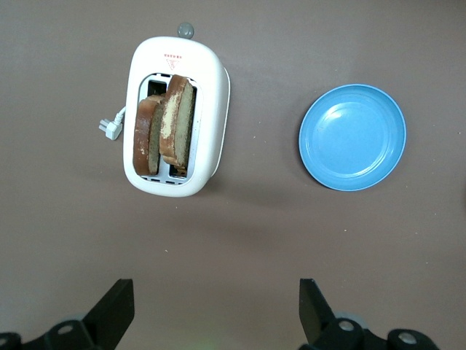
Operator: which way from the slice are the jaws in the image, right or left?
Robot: right
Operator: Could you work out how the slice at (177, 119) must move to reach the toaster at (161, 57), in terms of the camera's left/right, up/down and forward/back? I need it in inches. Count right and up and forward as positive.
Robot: (-1.2, 3.6, 1.8)
